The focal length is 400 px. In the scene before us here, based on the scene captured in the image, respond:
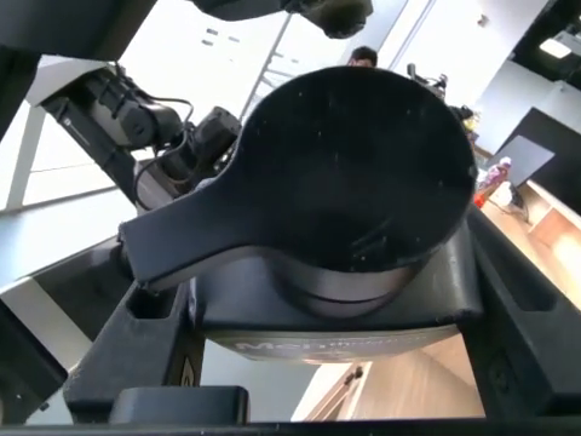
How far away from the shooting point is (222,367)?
1.60 meters

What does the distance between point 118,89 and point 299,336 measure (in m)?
0.47

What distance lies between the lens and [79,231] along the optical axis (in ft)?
4.69

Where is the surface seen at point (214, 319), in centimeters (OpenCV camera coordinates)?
(-1.6, 2.1, 8.4)

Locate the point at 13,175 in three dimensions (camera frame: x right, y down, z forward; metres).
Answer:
(-0.916, -0.142, 1.301)

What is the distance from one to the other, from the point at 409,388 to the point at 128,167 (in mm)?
773

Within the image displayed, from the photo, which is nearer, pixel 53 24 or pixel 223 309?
pixel 223 309

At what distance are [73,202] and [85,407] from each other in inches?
66.10

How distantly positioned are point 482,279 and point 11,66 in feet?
0.66

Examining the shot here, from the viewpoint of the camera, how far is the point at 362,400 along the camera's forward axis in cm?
78.6

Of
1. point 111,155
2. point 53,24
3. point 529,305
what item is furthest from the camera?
point 111,155

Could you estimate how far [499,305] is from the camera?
8.0 centimetres

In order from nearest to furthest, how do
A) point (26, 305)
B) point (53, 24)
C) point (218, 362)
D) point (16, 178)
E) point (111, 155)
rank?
point (53, 24), point (26, 305), point (111, 155), point (16, 178), point (218, 362)

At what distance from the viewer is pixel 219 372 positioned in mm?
1598

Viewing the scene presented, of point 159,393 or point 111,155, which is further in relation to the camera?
point 111,155

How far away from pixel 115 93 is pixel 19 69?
30.9cm

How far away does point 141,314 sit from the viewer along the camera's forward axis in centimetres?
8.6

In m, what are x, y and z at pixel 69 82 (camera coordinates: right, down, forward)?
(-0.258, -0.158, 0.459)

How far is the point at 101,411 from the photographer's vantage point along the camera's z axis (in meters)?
0.07

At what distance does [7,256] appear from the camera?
1.18 metres

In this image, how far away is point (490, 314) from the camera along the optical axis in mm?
83

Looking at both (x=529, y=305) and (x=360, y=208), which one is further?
(x=529, y=305)

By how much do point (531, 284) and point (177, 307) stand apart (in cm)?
7.6
